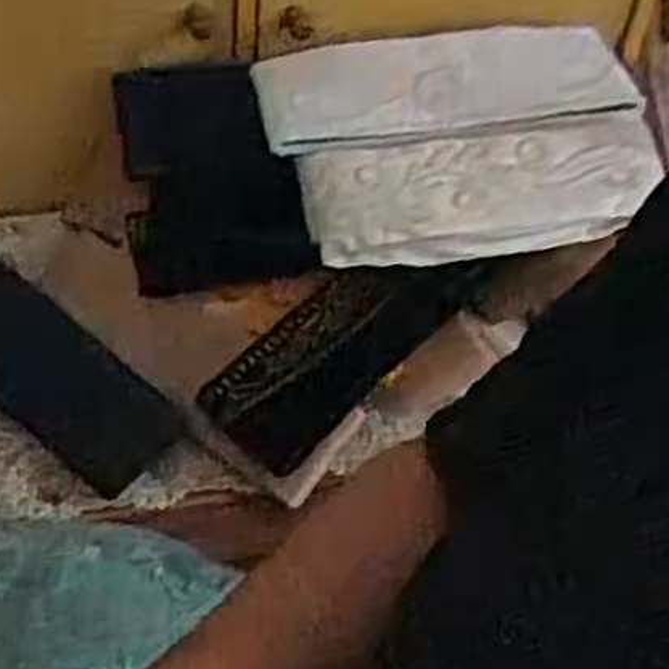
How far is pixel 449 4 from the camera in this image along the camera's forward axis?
1129 mm

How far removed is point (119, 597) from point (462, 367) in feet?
1.15

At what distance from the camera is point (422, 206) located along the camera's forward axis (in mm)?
834

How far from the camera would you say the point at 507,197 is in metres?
0.85

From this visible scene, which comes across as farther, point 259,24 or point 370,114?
point 259,24

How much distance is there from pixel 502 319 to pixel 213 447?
0.789ft

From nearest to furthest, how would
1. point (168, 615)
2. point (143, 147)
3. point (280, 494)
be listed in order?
point (168, 615)
point (280, 494)
point (143, 147)

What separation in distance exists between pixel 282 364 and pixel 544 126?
0.28 m

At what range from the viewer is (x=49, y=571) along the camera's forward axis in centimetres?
62.0

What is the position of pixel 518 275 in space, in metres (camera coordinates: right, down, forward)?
(0.138, -0.044, 0.866)

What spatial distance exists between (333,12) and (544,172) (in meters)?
0.27

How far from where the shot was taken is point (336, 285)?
0.87 meters

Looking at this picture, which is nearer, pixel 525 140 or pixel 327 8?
pixel 525 140

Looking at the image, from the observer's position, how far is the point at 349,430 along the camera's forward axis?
2.756ft

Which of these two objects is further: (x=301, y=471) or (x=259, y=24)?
(x=259, y=24)

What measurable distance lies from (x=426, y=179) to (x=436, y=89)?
0.09m

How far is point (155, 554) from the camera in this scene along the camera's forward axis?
660mm

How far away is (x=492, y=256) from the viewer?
859mm

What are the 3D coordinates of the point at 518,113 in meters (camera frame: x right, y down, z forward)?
(0.143, -0.172, 0.908)

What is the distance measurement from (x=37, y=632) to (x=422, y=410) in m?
0.37

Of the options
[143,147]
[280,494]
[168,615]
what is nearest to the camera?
[168,615]

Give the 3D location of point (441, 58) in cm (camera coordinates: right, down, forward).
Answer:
(8.2, -21.2, 89.6)

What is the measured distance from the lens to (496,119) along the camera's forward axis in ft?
2.95
